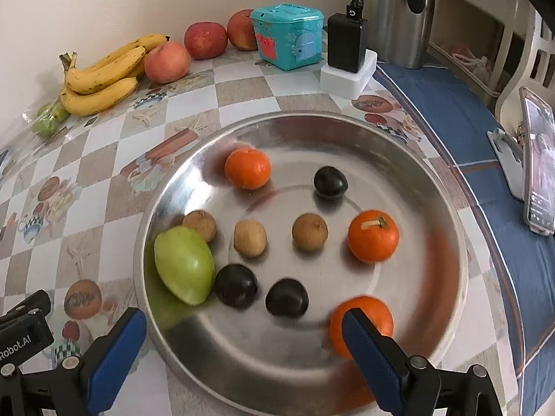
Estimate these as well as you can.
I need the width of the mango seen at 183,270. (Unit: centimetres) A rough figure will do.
It's about 4 cm across.
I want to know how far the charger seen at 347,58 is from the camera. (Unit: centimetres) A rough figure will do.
Around 20 cm.
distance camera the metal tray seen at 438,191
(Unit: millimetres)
It's 141 mm away.
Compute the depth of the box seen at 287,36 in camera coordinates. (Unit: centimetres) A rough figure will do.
I'd estimate 23 cm.
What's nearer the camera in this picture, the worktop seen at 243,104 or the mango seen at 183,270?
The mango is in front.
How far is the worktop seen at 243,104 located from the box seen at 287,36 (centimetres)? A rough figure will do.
The distance is about 11 cm.
